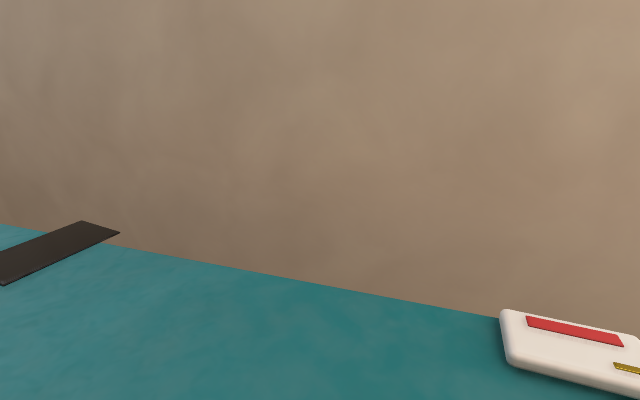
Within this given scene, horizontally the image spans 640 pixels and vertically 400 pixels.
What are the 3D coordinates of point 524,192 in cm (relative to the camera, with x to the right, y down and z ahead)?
(55.5, -2.0, 87.9)

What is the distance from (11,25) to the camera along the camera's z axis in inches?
47.66

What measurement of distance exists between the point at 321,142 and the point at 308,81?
0.182 m

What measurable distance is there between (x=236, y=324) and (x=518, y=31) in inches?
34.00

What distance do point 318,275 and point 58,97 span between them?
4.035 feet

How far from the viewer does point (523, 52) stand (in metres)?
0.767

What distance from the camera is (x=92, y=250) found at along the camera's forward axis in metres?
0.590

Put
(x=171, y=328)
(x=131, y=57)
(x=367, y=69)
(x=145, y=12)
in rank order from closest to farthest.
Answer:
(x=171, y=328)
(x=367, y=69)
(x=145, y=12)
(x=131, y=57)

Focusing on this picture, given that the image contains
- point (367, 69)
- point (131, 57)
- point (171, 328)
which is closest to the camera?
point (171, 328)

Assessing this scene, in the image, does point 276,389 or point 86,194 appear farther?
point 86,194

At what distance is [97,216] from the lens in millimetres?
1463

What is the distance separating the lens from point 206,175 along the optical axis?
1189 millimetres

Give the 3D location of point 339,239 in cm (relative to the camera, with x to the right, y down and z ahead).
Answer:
(6.7, 13.6, 111.4)

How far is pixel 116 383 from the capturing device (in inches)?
13.39

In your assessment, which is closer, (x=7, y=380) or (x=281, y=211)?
(x=7, y=380)

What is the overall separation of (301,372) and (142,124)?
1153 mm

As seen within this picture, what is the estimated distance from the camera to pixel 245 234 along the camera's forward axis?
1.235 meters

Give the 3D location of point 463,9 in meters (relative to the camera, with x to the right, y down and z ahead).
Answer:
(0.342, -0.454, 0.772)

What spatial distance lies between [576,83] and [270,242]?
1.005m

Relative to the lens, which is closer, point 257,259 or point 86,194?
point 257,259

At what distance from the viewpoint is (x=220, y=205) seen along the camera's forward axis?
122.1cm

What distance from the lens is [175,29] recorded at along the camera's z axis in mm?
1015

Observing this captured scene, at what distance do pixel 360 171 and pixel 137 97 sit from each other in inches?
33.02
